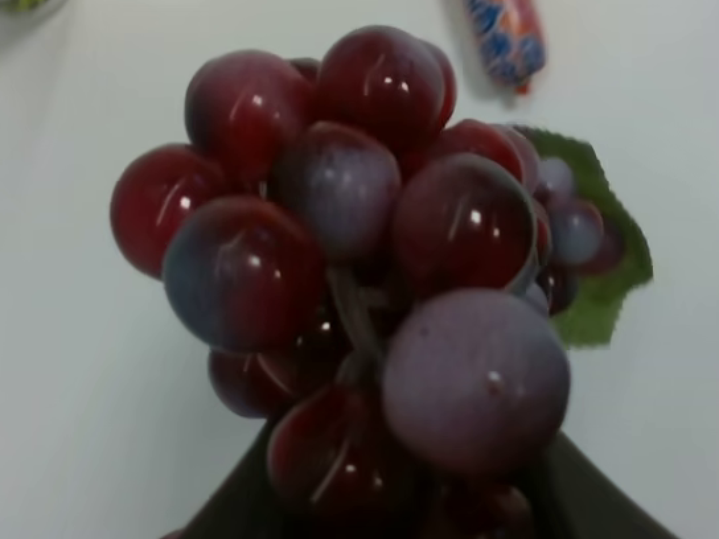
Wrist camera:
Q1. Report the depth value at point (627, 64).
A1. approximately 35.6 cm

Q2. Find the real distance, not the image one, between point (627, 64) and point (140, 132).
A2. approximately 23.5 cm

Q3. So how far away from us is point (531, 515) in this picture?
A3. approximately 9.0 cm

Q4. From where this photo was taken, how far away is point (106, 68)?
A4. approximately 40.9 cm

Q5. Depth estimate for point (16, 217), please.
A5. approximately 42.8 cm

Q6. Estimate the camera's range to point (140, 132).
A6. approximately 40.8 cm

